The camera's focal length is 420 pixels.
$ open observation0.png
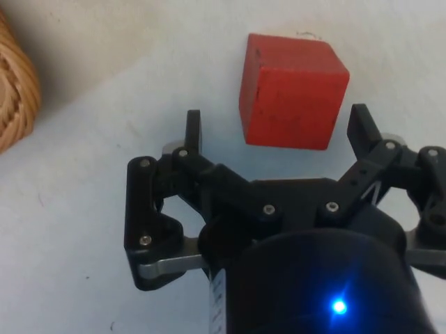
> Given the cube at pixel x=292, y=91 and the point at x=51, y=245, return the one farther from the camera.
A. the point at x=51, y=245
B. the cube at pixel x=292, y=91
A. the point at x=51, y=245
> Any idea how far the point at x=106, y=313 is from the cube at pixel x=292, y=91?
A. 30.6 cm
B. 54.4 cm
A. 30.6 cm
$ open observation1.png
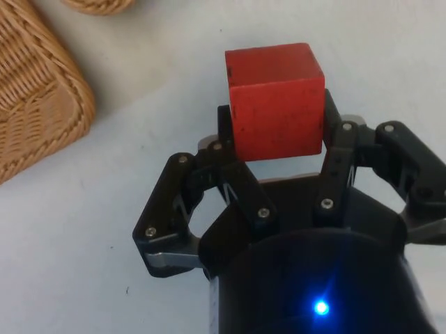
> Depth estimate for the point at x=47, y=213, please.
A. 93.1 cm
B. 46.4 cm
B. 46.4 cm
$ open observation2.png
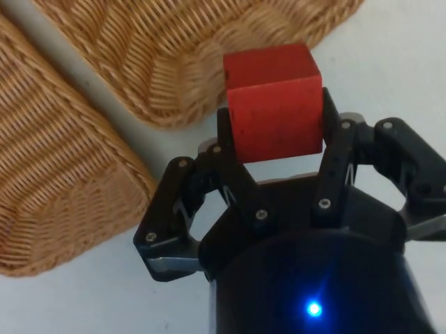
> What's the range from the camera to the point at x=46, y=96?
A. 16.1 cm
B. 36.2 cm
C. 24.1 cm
B. 36.2 cm
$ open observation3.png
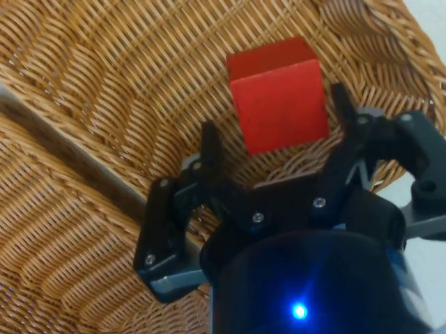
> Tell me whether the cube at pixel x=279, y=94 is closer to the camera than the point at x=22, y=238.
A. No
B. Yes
B. Yes
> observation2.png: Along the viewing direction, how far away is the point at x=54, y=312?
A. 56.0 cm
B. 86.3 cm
A. 56.0 cm
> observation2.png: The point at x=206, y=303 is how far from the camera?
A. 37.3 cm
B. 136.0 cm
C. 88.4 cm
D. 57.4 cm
D. 57.4 cm
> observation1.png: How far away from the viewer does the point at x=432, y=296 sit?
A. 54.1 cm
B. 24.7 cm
A. 54.1 cm
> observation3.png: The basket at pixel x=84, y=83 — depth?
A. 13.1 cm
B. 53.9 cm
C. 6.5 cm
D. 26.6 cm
D. 26.6 cm
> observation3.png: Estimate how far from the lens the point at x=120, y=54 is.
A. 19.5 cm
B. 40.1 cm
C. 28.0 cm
C. 28.0 cm
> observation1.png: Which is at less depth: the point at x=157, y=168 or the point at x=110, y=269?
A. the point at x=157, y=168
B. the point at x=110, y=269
A. the point at x=157, y=168
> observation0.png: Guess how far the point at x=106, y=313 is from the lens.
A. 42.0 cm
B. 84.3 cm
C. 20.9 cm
A. 42.0 cm
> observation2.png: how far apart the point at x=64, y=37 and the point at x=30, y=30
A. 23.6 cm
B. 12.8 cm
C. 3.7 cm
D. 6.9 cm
D. 6.9 cm
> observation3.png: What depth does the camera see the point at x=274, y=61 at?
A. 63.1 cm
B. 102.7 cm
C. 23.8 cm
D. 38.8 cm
C. 23.8 cm
